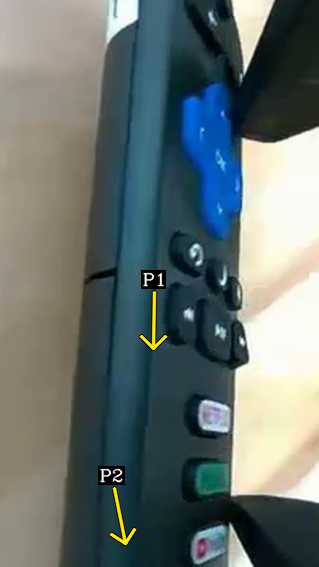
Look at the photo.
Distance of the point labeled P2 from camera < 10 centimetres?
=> yes
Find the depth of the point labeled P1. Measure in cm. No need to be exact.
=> 7 centimetres
